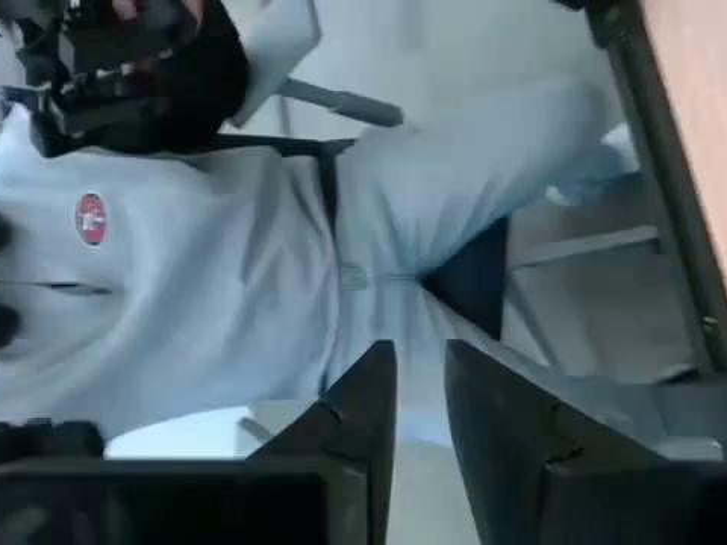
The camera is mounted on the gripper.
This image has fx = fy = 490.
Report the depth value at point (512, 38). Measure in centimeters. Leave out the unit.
119.3
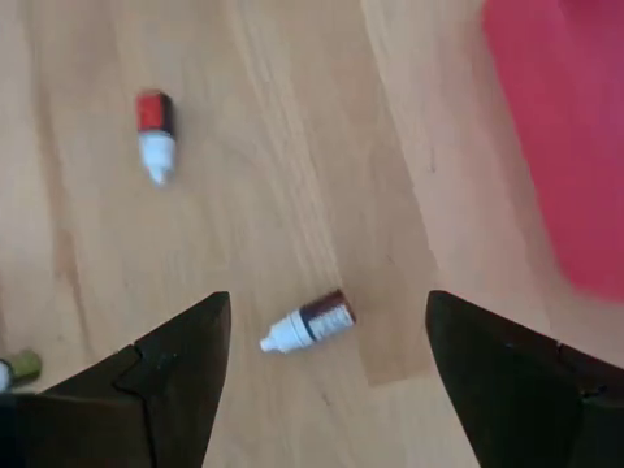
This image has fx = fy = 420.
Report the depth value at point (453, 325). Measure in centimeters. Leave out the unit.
9.3
